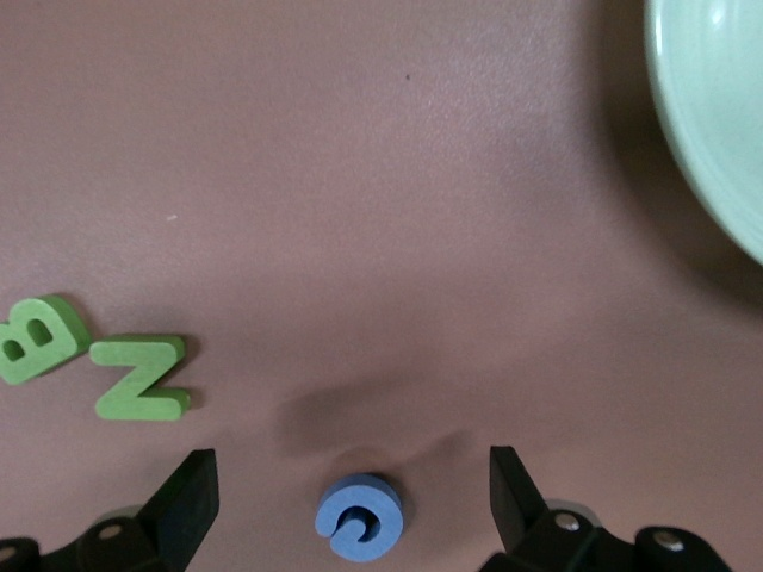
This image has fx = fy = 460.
Prompt: In the image from the wrist camera, what shift lines the gripper up on the mint green plate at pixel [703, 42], in millimeters?
Response: You'd go 112 millimetres right and 139 millimetres up.

